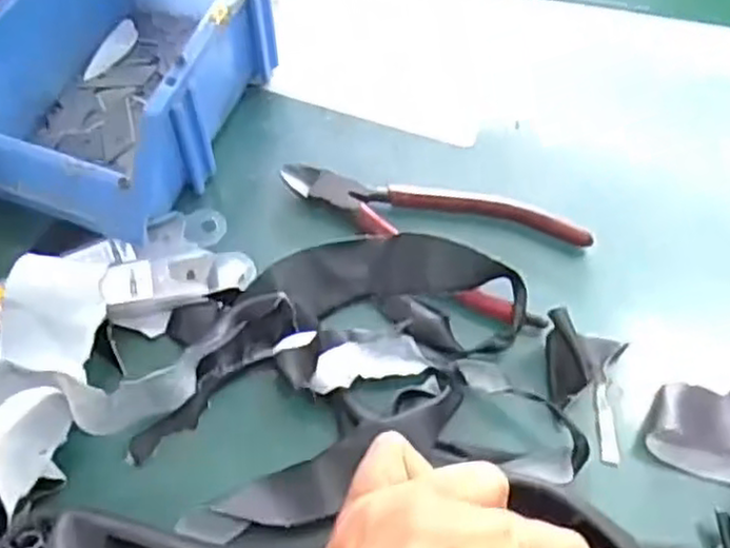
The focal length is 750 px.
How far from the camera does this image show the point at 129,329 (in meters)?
0.35

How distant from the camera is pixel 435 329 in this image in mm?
356

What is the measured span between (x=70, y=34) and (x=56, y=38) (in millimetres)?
13

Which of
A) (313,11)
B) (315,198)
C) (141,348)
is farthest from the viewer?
(313,11)

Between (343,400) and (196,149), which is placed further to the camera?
(196,149)

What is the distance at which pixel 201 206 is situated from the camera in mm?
397

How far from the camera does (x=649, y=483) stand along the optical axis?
0.33 m

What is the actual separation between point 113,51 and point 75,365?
0.21m

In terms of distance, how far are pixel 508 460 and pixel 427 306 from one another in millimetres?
80

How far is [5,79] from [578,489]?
347 millimetres

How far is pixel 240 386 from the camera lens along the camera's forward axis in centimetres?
34.6

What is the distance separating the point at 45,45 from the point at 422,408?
0.29 meters

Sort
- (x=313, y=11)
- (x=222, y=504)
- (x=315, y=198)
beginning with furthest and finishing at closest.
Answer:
1. (x=313, y=11)
2. (x=315, y=198)
3. (x=222, y=504)

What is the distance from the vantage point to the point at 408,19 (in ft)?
1.68

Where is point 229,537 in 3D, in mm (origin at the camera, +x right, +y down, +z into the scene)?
(-56, 107, 308)

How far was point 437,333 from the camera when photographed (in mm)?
355

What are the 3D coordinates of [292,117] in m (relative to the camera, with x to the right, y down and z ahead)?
(-0.043, -0.093, 0.436)

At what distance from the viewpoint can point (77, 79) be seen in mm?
434

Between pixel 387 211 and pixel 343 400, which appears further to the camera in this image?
pixel 387 211

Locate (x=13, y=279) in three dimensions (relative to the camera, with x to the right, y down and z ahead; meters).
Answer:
(-0.160, 0.003, 0.331)

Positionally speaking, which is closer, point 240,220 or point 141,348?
point 141,348

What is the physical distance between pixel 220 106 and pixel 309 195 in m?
0.08

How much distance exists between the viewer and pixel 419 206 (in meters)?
0.40
